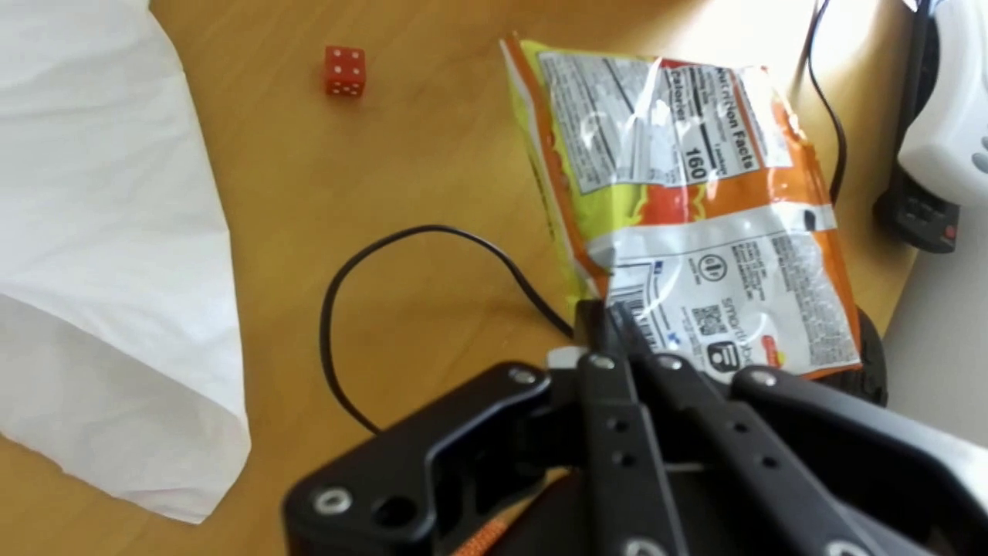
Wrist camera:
To list the red die at (344, 59) ahead of the packet at (674, 155) when naming things across the image from one edge to the other, which edge, left or right, do you begin at?
Answer: left
Suppose the red die at (344, 59) gets bumped rightward in the photo. Does that move it toward the centre?
Answer: yes
Which side of the photo is the white bag at (121, 364) not on, left or right?
Answer: right
